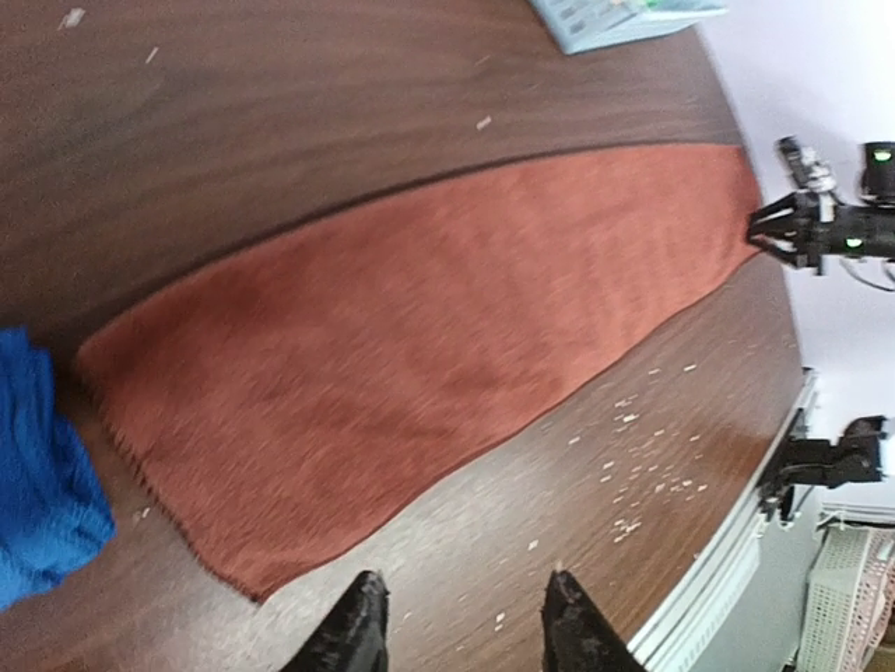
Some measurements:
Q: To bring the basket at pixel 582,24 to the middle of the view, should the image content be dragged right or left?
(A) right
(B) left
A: (B)
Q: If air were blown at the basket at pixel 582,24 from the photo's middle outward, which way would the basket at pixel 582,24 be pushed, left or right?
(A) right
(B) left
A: (A)
